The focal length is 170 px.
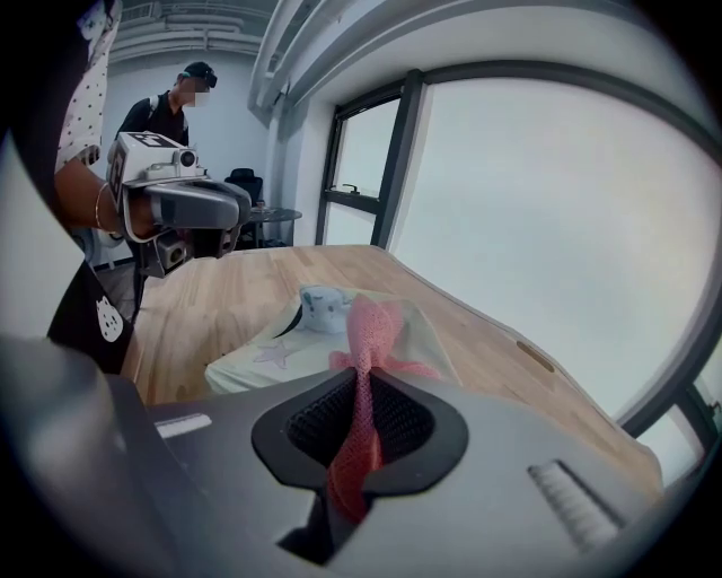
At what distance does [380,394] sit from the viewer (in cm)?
8.9

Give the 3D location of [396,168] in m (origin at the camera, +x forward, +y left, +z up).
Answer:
(0.860, -0.197, 0.661)

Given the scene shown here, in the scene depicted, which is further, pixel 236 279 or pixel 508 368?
pixel 236 279

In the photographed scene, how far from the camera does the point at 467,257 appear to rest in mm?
748

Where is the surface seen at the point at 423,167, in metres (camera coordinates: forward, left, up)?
(0.827, -0.349, 0.659)

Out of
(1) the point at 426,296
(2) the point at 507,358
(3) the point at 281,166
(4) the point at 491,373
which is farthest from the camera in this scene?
(3) the point at 281,166

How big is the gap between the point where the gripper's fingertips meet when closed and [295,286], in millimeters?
289

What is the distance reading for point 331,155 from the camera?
1.39 meters

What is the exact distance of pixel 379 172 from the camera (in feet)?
3.46

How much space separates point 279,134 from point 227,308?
7.547 feet

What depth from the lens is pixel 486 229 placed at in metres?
0.65

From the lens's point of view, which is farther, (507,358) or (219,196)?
(507,358)

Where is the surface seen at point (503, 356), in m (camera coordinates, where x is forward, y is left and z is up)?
(0.271, -0.287, -0.147)

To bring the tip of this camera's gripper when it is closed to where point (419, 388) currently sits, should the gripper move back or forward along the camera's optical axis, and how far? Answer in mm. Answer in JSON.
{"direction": "back", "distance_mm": 32}

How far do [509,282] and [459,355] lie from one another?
23.42 inches

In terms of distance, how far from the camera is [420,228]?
0.94 metres

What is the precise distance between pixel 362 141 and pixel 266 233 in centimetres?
163.6

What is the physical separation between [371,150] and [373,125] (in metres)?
0.20

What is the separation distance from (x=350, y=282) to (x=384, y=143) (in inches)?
43.63

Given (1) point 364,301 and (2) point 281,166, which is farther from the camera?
(2) point 281,166

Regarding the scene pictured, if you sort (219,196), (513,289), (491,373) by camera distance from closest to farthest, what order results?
1. (219,196)
2. (491,373)
3. (513,289)

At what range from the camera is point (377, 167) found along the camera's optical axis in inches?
41.80

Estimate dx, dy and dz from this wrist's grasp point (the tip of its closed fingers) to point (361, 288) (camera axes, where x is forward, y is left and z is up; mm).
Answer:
(295, -6, 42)

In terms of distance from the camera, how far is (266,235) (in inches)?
81.01

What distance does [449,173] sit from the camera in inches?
28.43

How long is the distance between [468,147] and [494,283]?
0.66m

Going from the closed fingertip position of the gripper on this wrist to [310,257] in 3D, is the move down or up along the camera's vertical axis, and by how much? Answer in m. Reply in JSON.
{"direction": "up", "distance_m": 0.131}
